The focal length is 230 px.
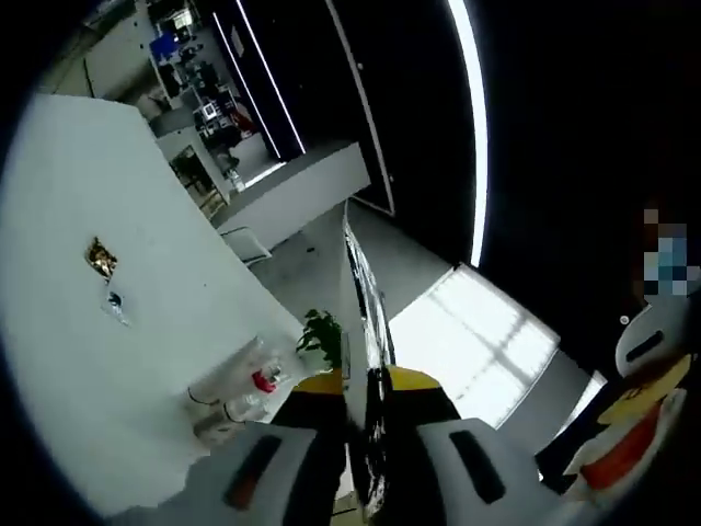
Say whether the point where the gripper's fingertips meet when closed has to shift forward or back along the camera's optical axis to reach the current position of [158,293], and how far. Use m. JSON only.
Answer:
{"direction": "forward", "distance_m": 0.201}

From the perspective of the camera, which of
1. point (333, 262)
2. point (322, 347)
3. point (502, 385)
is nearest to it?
point (322, 347)

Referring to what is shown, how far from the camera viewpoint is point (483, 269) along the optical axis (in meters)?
2.685

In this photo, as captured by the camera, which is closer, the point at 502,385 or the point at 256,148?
the point at 502,385

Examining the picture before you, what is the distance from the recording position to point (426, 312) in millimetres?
2637

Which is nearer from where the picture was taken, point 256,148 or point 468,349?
point 468,349

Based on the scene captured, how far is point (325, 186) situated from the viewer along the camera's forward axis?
3072mm

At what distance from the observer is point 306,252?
3679 mm

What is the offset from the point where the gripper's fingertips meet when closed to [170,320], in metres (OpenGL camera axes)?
(-0.344, -0.059, -0.197)

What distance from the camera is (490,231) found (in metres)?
2.295

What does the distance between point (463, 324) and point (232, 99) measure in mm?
5773

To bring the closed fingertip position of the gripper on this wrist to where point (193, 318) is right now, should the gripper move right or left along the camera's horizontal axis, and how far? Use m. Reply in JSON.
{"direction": "left", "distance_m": 0.354}

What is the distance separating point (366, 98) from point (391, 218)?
78.62 inches

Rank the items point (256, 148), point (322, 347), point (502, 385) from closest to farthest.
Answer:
point (322, 347)
point (502, 385)
point (256, 148)

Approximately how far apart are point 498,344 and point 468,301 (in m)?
0.668

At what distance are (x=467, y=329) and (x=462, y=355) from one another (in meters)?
0.320

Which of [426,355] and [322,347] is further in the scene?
[426,355]

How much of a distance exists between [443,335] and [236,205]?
3036 millimetres

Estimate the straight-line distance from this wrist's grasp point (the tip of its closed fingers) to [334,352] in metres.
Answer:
0.903

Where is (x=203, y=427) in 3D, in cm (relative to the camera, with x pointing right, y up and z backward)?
(-20.1, -21.9, -19.5)

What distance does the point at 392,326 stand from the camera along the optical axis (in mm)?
2652

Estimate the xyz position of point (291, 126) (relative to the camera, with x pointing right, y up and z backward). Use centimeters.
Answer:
(-135.6, 291.6, -422.6)

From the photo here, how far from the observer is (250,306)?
858 millimetres

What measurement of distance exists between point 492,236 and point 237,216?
3068 mm

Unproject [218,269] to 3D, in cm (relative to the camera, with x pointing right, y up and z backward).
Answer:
(-51.2, -2.5, -76.0)

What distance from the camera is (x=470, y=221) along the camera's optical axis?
2.525 meters

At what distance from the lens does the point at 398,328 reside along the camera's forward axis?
8.578ft
